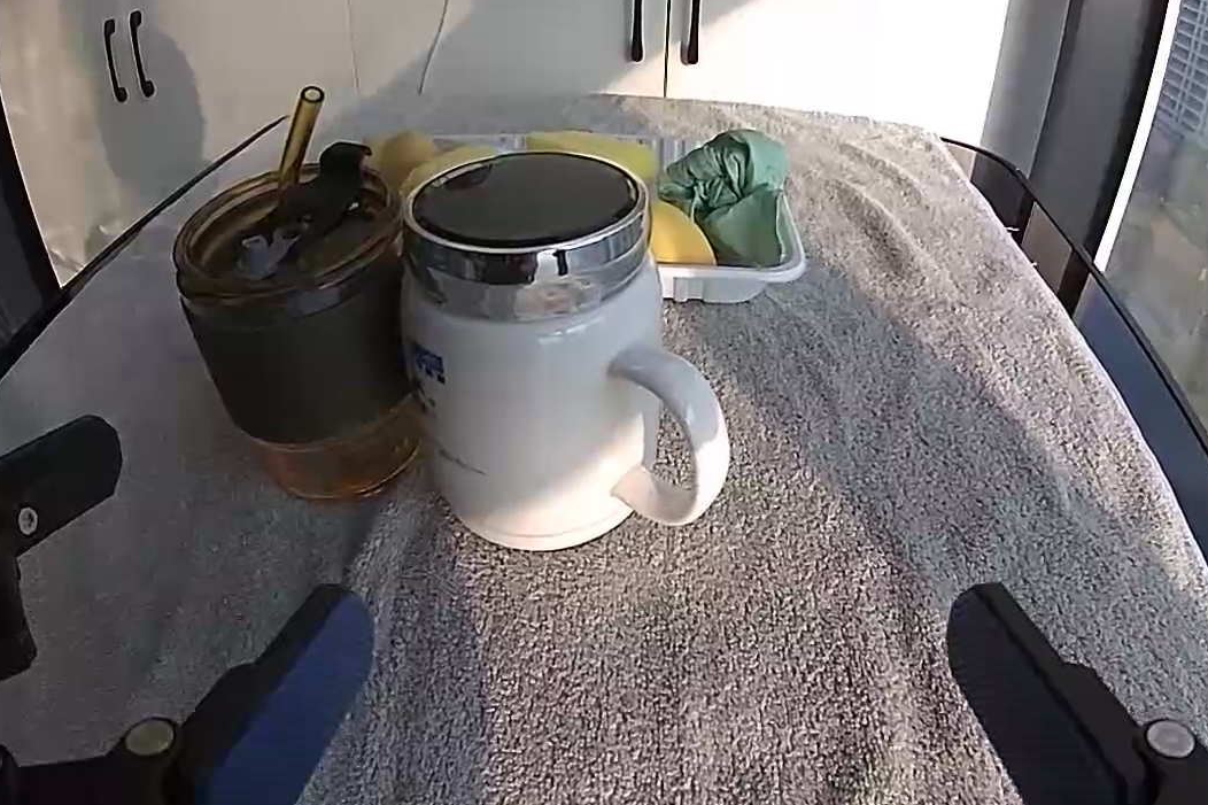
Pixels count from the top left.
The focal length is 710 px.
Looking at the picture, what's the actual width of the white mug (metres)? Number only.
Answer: 0.078
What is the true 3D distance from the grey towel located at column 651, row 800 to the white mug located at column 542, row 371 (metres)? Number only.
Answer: 0.129
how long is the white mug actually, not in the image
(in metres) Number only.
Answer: 0.134
